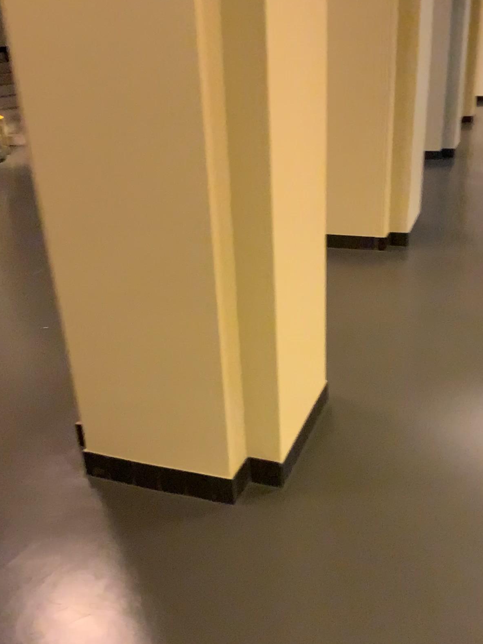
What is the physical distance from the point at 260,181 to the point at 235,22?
0.39 meters

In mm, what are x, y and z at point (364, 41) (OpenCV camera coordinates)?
(739, -1683, 3863)

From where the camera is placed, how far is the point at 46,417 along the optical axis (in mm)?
2623

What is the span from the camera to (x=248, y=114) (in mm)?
1665

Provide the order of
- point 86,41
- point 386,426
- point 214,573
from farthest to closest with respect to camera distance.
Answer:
point 386,426
point 214,573
point 86,41

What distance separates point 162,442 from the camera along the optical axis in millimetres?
2097

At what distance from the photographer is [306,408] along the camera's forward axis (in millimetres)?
2264

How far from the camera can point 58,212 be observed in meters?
1.90

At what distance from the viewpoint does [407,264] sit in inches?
160

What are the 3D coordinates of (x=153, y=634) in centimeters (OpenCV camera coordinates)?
(-22, 79, 163)

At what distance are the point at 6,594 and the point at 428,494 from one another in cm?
128

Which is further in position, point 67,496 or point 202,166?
point 67,496

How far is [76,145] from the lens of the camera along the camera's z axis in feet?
5.85

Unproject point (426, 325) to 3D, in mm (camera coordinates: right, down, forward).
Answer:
(920, 18, 3215)

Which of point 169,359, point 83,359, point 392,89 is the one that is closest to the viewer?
point 169,359

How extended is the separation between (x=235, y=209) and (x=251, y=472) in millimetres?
890

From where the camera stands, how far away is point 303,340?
7.12 feet

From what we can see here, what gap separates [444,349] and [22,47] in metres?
2.12

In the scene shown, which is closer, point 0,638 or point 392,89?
point 0,638

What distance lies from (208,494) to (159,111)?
3.91 feet

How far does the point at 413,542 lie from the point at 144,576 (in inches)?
30.5

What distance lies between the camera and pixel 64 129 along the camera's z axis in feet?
5.87

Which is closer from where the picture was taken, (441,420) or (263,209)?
(263,209)
